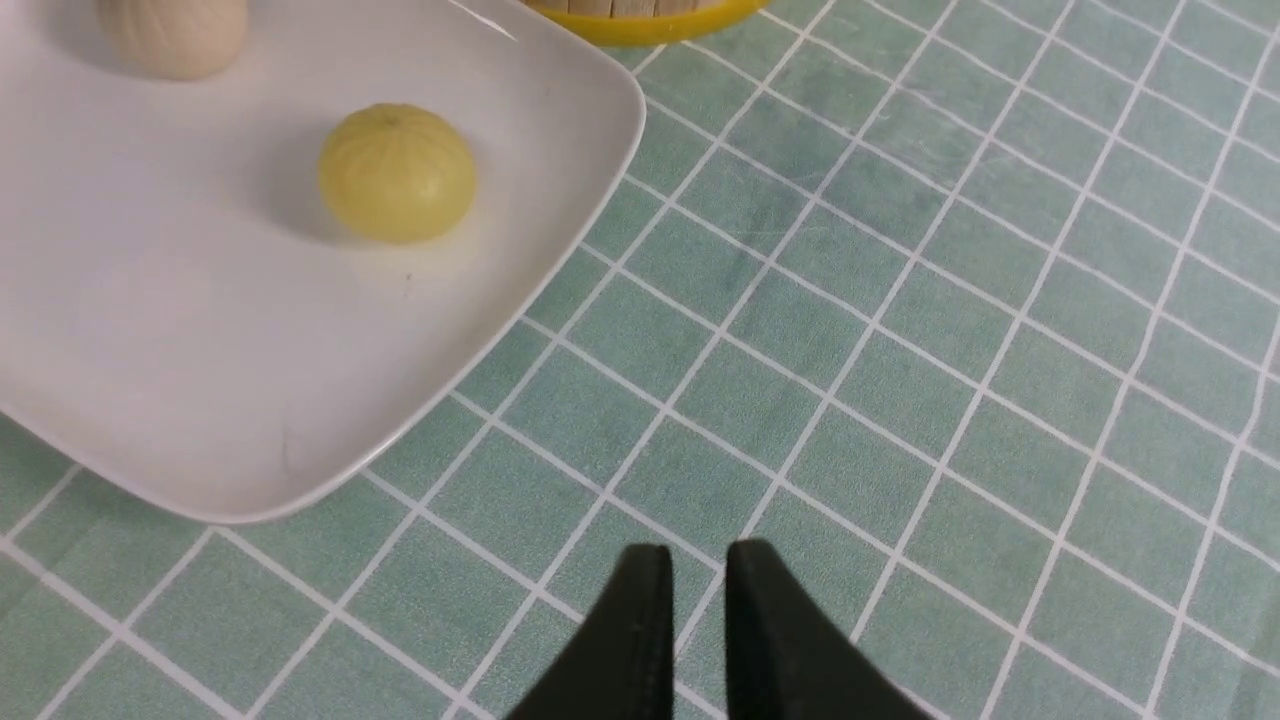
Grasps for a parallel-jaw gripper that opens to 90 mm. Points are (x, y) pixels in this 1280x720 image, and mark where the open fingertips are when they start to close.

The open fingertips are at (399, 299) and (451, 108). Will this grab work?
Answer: Yes

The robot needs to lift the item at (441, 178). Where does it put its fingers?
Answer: [[298, 222], [499, 167]]

